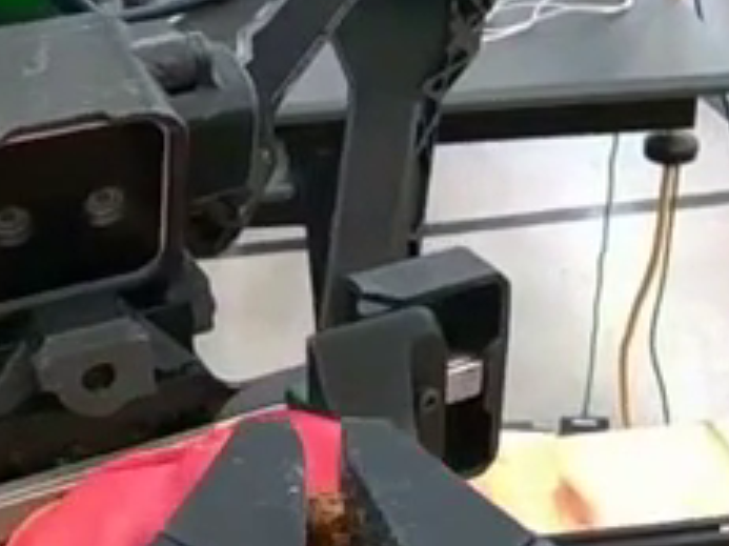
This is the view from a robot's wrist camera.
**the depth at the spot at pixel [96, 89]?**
Depth: 18.6 centimeters.

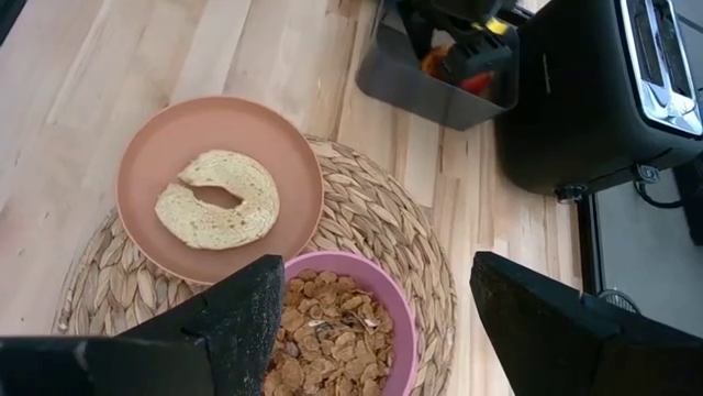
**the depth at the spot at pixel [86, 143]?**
Depth: 33.2 centimeters.

